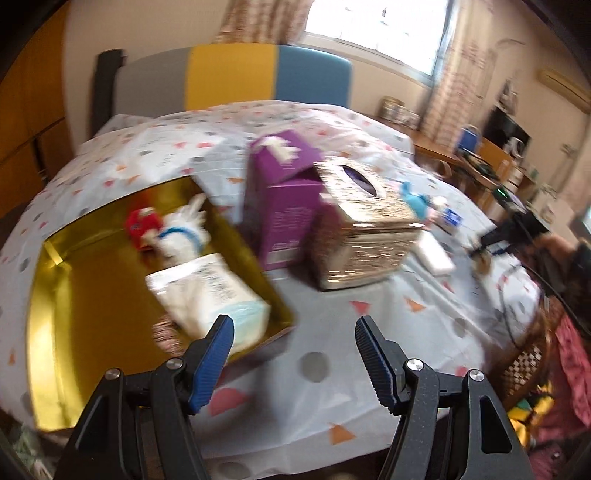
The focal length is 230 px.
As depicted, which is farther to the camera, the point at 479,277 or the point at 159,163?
the point at 159,163

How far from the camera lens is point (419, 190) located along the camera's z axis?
1.763 feet

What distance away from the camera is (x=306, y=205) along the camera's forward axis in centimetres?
22.0

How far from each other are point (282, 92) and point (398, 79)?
92.0 centimetres

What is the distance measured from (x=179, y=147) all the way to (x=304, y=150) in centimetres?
42.6

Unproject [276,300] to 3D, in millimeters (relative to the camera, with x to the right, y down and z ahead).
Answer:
(-15, 37, 195)

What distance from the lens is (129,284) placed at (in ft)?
0.729

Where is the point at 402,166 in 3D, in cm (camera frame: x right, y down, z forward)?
(35.9, -30.1, 63.9)

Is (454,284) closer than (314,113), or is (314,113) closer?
(454,284)

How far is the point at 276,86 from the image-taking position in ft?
2.558

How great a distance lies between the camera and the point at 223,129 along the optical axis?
0.623 metres

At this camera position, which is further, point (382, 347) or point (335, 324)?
point (335, 324)

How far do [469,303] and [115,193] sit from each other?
26.53 inches

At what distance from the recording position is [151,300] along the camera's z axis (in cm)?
21.6

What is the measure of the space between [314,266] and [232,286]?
11.0cm

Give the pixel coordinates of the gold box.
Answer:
(55,295)

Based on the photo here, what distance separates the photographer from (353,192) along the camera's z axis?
235mm

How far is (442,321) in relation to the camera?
0.255 m
